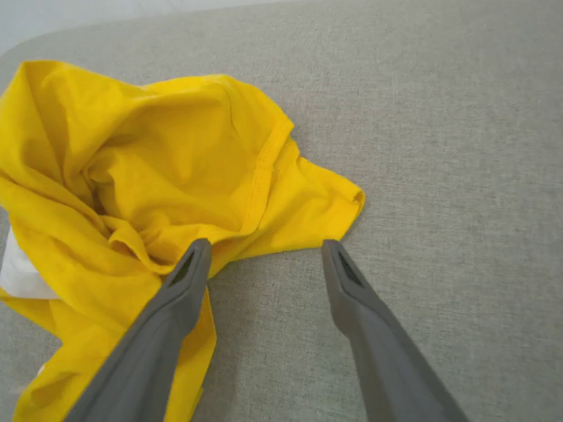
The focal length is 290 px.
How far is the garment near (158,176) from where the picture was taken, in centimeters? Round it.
15 centimeters
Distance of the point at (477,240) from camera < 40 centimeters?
Yes
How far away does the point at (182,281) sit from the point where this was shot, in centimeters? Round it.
9 centimeters
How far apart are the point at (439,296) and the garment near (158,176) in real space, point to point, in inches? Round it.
6 inches
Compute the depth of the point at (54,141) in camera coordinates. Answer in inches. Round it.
5 inches
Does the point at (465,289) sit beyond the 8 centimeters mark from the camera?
Yes
